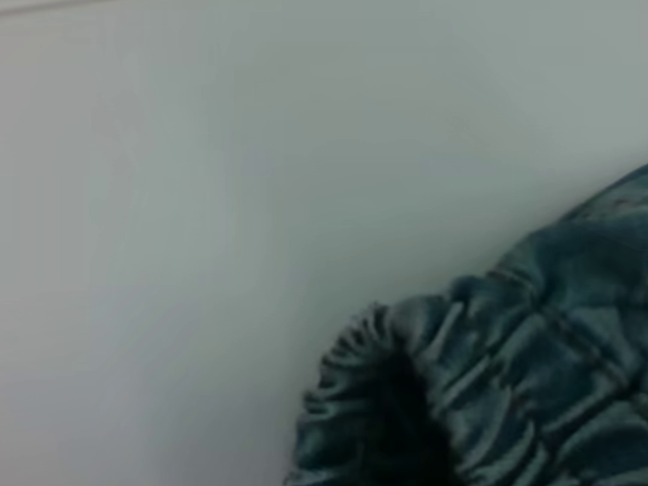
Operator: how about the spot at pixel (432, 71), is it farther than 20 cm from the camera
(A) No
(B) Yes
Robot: (B) Yes
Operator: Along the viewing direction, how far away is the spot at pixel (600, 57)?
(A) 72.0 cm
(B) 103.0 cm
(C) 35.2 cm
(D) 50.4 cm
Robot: (C) 35.2 cm
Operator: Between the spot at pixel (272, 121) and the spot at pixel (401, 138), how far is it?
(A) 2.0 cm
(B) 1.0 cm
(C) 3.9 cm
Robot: (C) 3.9 cm
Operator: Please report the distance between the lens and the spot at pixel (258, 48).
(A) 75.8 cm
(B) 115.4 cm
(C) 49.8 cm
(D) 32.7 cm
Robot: (D) 32.7 cm
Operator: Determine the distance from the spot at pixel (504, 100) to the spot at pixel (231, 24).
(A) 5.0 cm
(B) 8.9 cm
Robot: (B) 8.9 cm
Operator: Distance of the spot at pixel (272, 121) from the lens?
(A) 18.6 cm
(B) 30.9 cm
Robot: (B) 30.9 cm
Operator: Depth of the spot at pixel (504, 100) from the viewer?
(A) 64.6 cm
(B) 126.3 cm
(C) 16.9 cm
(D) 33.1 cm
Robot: (D) 33.1 cm
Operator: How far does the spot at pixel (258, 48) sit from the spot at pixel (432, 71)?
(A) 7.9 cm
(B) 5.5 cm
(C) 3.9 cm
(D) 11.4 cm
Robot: (B) 5.5 cm
